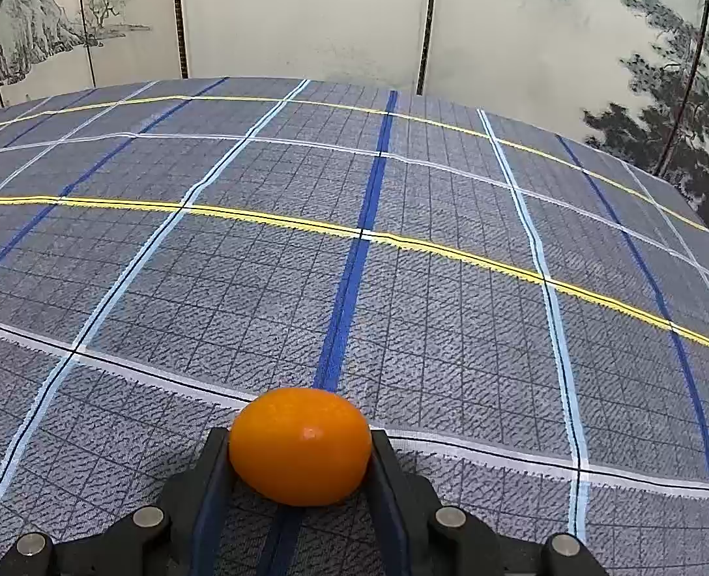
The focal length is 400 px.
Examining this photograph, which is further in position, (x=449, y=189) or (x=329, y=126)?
(x=329, y=126)

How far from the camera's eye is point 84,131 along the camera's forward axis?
314 millimetres

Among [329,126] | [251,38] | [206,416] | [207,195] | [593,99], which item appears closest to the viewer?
[206,416]

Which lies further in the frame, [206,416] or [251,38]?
[251,38]

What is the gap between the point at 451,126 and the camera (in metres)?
0.368

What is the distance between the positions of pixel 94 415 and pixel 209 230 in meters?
0.114

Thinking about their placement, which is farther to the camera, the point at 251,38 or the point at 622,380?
the point at 251,38

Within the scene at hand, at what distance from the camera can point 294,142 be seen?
0.293 meters

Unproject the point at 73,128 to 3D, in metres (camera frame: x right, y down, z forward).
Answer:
(-0.286, -0.184, 0.327)

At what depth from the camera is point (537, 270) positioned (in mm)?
210

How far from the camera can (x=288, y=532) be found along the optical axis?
0.099 meters

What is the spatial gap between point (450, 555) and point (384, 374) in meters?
0.085

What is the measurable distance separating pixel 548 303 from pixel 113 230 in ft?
0.779

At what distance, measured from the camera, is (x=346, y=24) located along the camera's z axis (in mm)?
644

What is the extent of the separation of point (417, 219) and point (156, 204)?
0.154 m

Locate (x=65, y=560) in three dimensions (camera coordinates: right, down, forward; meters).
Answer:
(-0.056, 0.053, 0.050)

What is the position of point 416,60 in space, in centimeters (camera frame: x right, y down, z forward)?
(13.0, -43.5, 67.3)

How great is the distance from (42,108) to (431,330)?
0.604 m

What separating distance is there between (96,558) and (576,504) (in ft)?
0.485

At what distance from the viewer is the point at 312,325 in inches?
6.31

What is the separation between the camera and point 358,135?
0.314 meters

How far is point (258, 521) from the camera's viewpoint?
0.328ft

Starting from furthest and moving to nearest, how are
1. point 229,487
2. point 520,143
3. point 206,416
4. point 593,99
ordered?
point 593,99, point 520,143, point 206,416, point 229,487
